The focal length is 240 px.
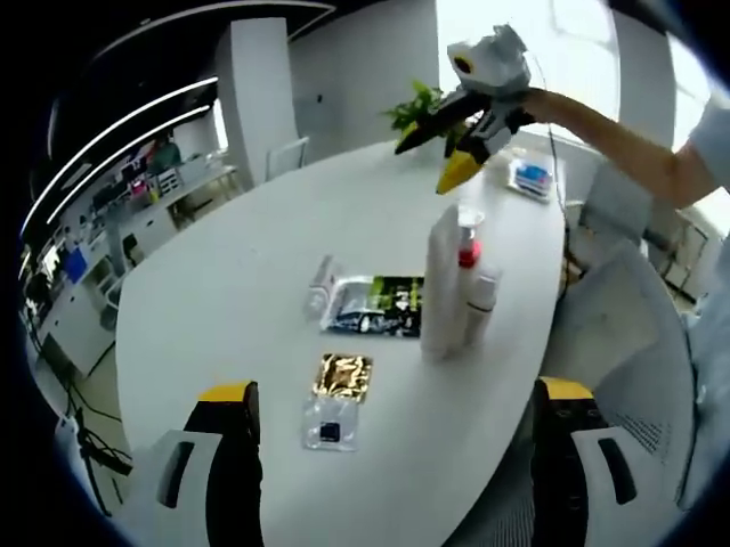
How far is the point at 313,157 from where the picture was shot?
9.629 ft

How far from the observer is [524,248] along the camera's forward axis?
1.440 ft

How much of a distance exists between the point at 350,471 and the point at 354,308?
223 millimetres

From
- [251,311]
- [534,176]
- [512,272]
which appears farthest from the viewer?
[534,176]

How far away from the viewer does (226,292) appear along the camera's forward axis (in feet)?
1.307

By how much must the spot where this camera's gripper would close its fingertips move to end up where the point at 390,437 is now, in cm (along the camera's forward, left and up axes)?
(8.8, -0.5, -11.2)

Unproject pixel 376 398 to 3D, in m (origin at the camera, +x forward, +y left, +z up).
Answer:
(0.248, 0.013, -0.133)

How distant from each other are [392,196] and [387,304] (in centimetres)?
41.9

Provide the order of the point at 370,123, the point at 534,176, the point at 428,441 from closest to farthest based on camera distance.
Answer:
1. the point at 428,441
2. the point at 534,176
3. the point at 370,123

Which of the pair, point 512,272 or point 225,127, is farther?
point 225,127

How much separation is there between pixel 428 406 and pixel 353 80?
3003 millimetres

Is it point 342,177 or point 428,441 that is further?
point 342,177

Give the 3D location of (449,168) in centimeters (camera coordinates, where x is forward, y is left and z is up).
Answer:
(20.6, -5.8, 10.5)

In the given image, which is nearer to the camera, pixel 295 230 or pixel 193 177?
pixel 295 230

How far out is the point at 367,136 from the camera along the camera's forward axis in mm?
2467

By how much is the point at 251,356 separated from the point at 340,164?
0.984m

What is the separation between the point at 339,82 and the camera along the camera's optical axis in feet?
6.805

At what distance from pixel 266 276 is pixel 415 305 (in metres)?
0.290

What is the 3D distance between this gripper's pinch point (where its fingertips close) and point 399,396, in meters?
0.149

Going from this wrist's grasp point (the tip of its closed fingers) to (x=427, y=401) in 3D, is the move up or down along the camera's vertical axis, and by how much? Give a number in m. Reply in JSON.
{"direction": "down", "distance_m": 0.084}

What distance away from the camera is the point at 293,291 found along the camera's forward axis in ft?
1.279

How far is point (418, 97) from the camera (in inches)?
31.96

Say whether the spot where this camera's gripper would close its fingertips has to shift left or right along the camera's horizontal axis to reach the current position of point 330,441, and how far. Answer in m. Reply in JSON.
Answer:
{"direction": "left", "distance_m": 0.059}

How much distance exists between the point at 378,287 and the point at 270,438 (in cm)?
26.7

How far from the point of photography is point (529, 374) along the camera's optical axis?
24.7 cm

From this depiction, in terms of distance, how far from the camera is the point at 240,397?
0.079m

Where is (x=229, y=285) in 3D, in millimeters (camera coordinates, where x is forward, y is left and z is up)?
(413, 321, -12)
